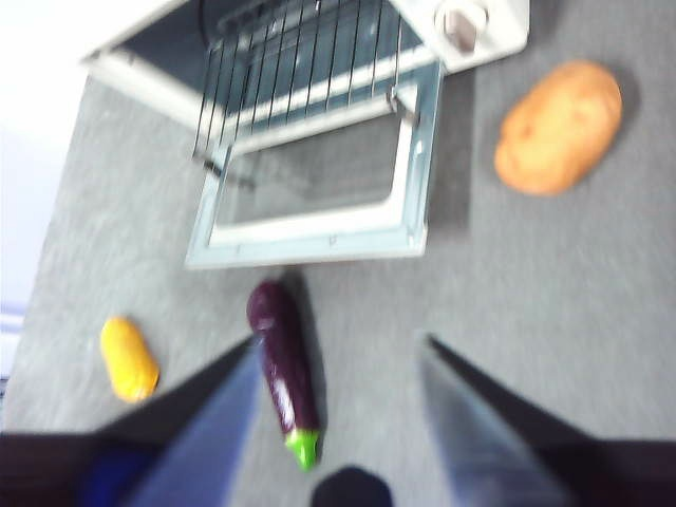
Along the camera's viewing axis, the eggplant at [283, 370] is 0.421 m out.
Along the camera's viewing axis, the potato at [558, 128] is 0.305 m out.
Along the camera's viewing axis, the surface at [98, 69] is 0.439 m out.
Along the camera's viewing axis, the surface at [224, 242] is 0.495 m out.
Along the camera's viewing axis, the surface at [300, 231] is 0.432 m out.
